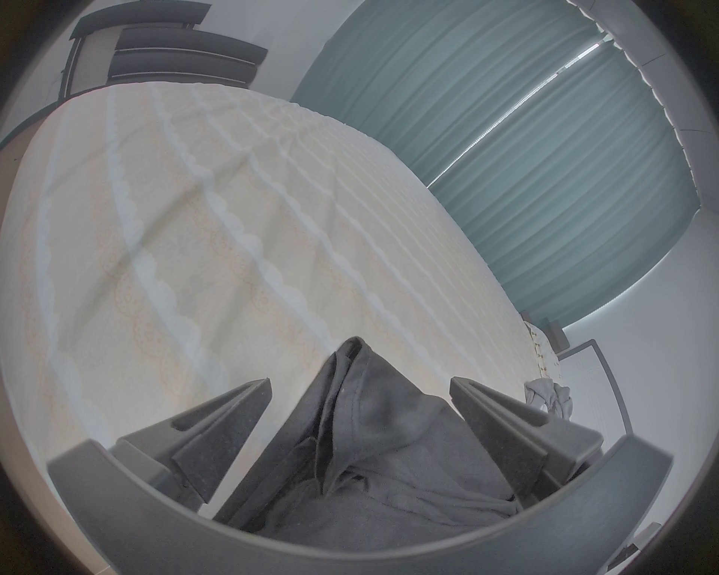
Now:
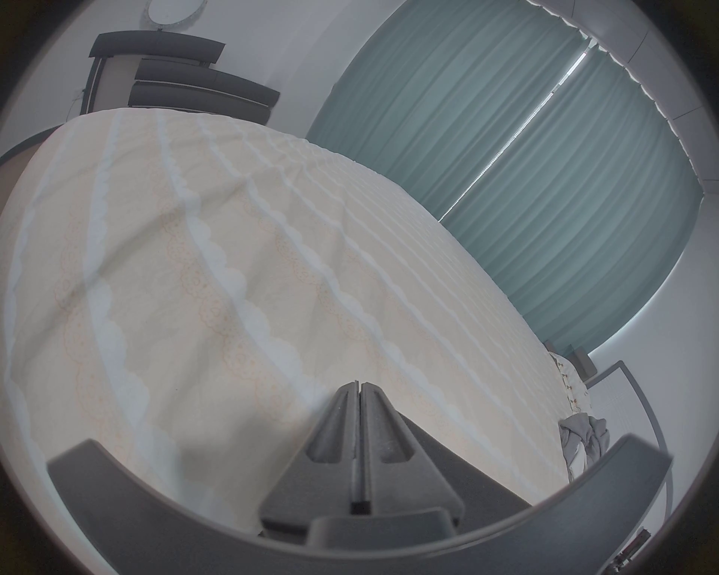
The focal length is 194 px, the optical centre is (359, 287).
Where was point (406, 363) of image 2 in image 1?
[384, 309]
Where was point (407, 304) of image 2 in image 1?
[388, 264]
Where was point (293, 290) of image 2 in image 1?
[297, 250]
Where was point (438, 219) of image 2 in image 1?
[427, 185]
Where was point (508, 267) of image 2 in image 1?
[493, 236]
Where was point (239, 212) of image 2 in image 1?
[246, 185]
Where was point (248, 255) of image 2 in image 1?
[260, 223]
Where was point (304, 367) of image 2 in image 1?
[309, 307]
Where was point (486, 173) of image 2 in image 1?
[479, 143]
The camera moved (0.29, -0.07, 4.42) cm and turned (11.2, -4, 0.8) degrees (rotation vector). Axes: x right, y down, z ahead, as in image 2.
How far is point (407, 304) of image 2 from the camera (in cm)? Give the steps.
Match in image 1: (388, 264)
Lens distortion: small
With the camera's turn undone = (388, 264) rotated by (-11.2, 4, -0.8) degrees = (402, 302)
Disparity in x = 402 - 407 = -5 px, too small to triangulate
Estimated depth ~ 22.0 cm
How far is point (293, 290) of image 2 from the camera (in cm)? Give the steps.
Match in image 1: (297, 250)
Lens distortion: small
With the camera's turn undone = (297, 250) rotated by (-11.2, 4, -0.8) degrees = (312, 289)
Disparity in x = 312 - 293 = 19 px
Pixels from centre = 312 - 359 = -47 px
Depth = (focal length * move right - pixels from centre * move ahead) / disparity = (194 * 0.29 - (-47) * 4.42) / 19 = (56.26 - (-207.74)) / 19 = 264 / 19 = 13.9 cm
